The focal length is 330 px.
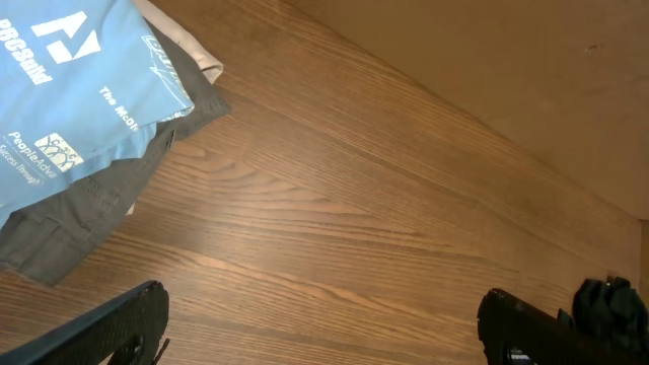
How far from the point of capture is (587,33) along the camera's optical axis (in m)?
0.385

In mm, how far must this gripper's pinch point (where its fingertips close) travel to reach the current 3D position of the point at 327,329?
408

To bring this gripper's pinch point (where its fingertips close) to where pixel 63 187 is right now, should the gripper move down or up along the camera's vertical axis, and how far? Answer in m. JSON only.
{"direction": "up", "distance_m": 0.031}

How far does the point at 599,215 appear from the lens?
0.826 meters

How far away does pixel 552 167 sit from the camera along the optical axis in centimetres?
75.2

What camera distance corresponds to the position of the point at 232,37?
1.455 feet

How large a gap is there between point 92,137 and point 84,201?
0.061 metres

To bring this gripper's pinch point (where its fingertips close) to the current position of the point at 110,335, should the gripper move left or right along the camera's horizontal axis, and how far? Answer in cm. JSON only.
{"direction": "left", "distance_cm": 4.6}

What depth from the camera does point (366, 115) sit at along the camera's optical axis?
53.1cm

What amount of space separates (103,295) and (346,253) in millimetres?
304

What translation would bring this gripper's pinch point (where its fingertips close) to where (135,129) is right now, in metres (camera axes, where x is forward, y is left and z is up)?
(0.202, 0.172, 0.083)

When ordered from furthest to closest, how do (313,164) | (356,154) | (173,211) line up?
(356,154), (313,164), (173,211)

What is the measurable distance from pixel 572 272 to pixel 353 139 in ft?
2.090

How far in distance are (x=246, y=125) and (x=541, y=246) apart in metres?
0.664

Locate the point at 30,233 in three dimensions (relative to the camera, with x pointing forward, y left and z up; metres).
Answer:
(0.278, 0.251, -0.043)

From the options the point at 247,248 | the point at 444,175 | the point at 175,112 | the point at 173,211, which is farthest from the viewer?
the point at 444,175

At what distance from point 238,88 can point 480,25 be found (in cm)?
32.4

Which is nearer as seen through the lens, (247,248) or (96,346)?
(96,346)

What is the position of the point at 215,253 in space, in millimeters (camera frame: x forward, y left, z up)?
(407, 137, -87)

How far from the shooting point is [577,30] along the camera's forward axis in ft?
1.262

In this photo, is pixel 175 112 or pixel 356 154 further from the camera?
pixel 356 154

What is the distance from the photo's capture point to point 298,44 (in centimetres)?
48.7

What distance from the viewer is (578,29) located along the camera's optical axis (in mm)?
383

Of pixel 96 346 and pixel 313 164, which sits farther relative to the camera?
pixel 313 164

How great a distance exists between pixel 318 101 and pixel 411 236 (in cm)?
26.6

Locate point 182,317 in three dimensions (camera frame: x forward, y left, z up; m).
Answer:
(0.384, 0.169, -0.158)

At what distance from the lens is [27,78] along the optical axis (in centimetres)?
26.2
